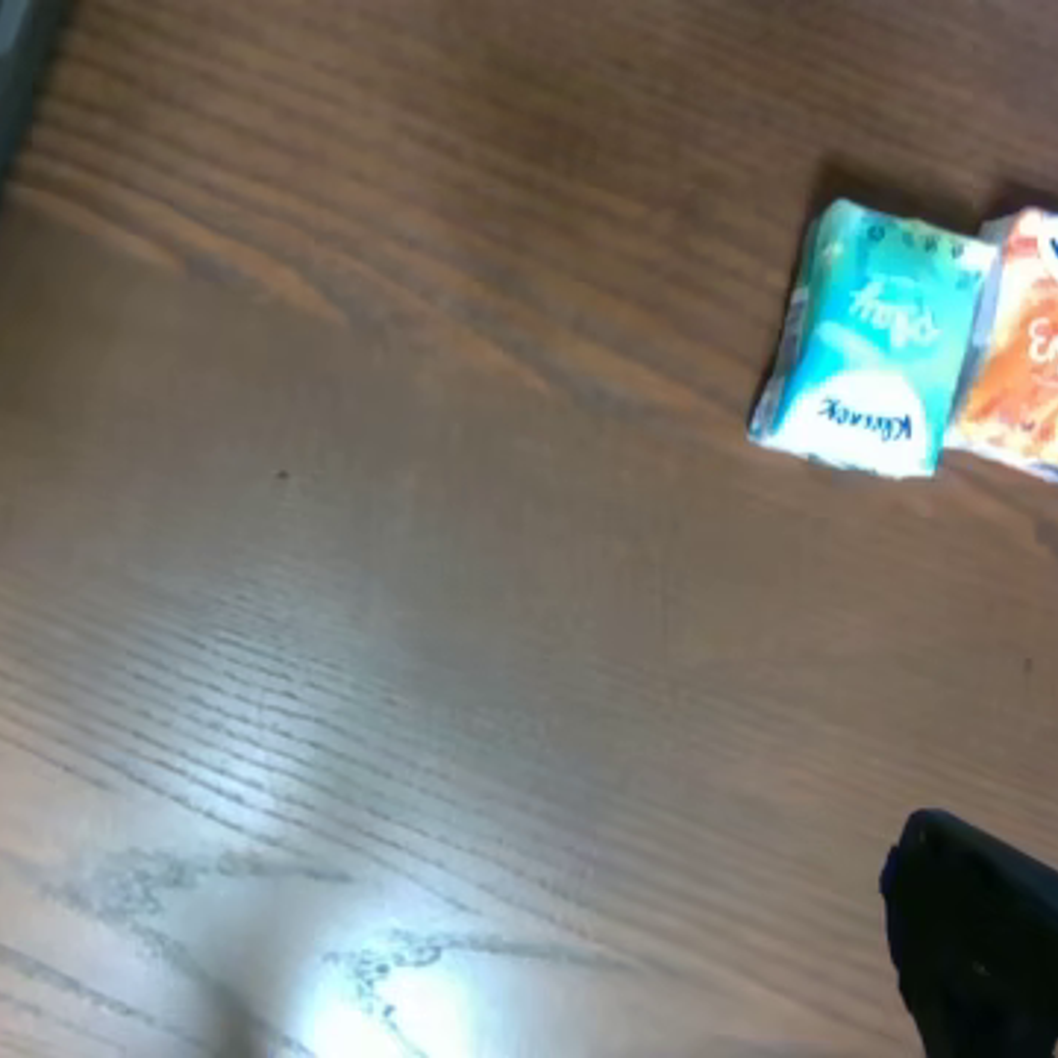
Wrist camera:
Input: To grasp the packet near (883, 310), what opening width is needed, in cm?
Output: 5.1 centimetres wide.
